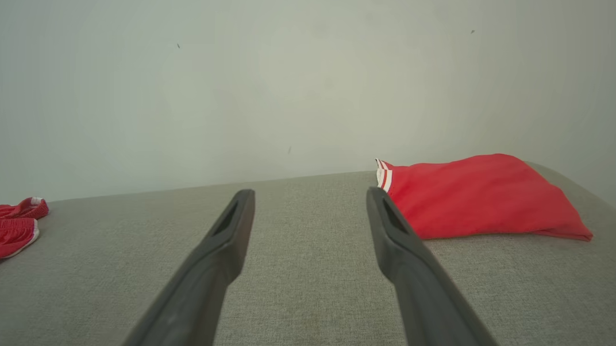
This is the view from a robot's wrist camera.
Tell me how far into the scene pixel x=127, y=85 sits, measured from the camera. In inches, please. 23.2 in
Tell me how far into the scene pixel x=269, y=111 sits, measured from the camera. In inches, please. 23.0 in
Tell me how far into the scene pixel x=87, y=288 sits, measured from the camera. In inches, please. 11.5 in
Tell me how far into the scene pixel x=312, y=70 sits, measured from the camera. In inches, please. 21.3 in
Tell me how far into the scene pixel x=334, y=97 sits, measured from the camera. In inches, please. 22.0 in
